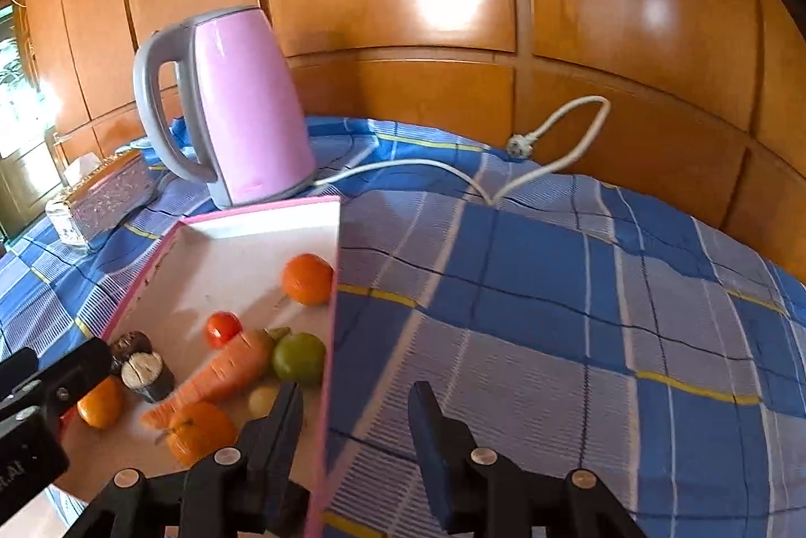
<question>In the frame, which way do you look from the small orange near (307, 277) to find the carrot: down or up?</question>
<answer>down</answer>
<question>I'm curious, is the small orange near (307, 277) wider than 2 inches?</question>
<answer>no</answer>
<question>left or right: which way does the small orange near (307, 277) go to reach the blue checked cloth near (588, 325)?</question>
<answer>right</answer>
